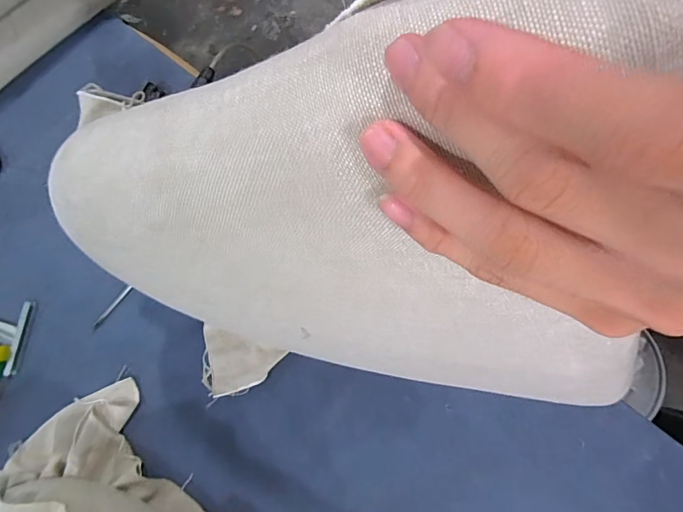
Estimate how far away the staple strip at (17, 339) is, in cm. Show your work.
Edges: (29, 301), (7, 377)
Actual span ≈ 11.3 cm
Span in pixels = √((29 − 7)² + (377 − 301)²) = 79 px
Focal length ≈ 400 px
Depth = focal length × actual span ÷ span in pixels = 400 × 11.3 ÷ 79 = 57.2 cm
